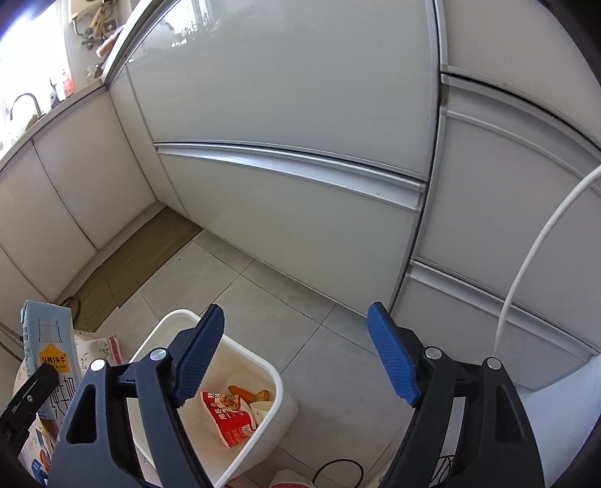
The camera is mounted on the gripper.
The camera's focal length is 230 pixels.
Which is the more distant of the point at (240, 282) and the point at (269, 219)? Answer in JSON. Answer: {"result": "point at (240, 282)"}
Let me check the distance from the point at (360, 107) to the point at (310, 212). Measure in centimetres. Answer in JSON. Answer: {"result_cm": 17.9}
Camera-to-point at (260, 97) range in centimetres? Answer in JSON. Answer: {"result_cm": 24.5}
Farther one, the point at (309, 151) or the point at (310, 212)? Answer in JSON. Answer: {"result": "point at (310, 212)"}
